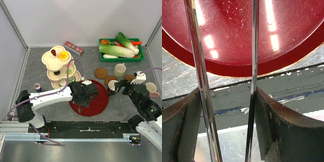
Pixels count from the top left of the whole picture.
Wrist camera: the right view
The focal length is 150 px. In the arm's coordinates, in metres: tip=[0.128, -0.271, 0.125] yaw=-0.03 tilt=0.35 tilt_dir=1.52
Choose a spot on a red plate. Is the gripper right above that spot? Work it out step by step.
Red plate: at (231, 36)
Spot straight below the gripper: (227, 49)
Gap right in the picture ≈ 0.006 m
Gap up in the picture ≈ 0.022 m
Picture right, in the arm's axes = (cos(yaw), sin(yaw)) = (cos(-0.03), sin(-0.03)) = (1.000, -0.030)
Picture up, in the arm's axes = (-sin(yaw), cos(yaw)) = (0.030, 1.000)
Move = gap right · picture right + gap up · picture up = 0.006 · (1.000, -0.030) + 0.022 · (0.030, 1.000) = (0.007, 0.022) m
New position = tip + move = (0.128, -0.271) + (0.007, 0.022) = (0.135, -0.249) m
Length of the move = √(0.007² + 0.022²) = 0.023 m
Lined up (within 0.02 m)? 0.023 ≥ 0.02, so no
